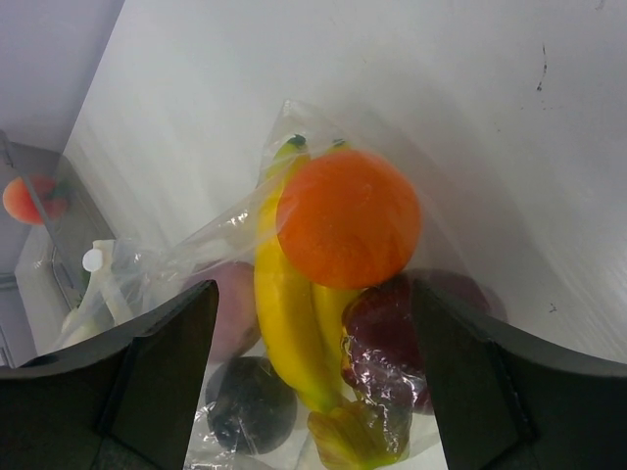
the banana at (288, 323) distance (gripper tips) (cm)	10.1
the orange at (349, 220) distance (gripper tips) (cm)	4.2
